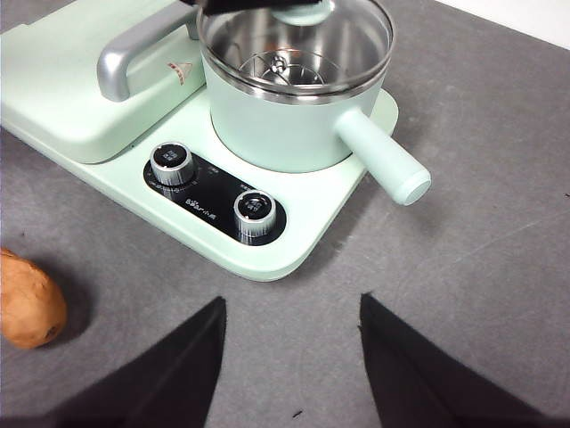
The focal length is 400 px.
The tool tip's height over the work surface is 0.216 metres.
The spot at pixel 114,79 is 0.111 metres above the work surface.
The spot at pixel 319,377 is 0.000 metres above the work surface.
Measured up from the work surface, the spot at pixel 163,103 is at 0.074 metres.
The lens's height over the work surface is 0.335 metres.
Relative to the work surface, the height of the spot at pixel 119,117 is 0.087 metres.
